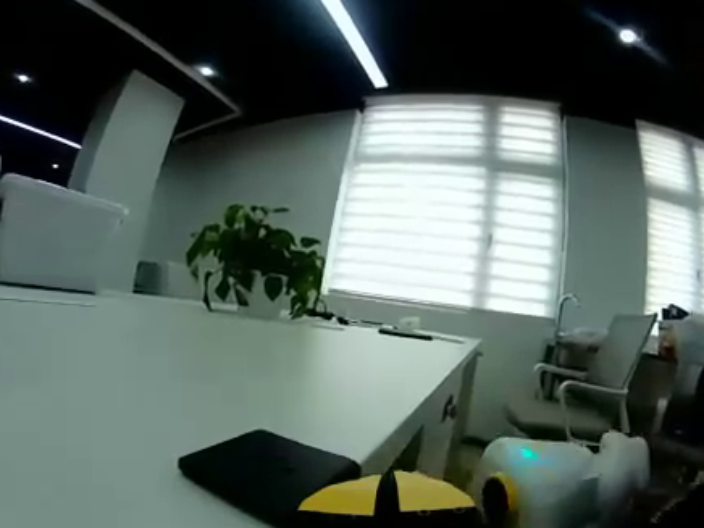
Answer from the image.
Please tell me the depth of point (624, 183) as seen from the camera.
about 1.94 m
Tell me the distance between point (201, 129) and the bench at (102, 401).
about 4.34 m
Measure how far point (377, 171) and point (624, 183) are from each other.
about 2.01 m
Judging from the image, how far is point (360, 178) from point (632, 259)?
about 2.23 m
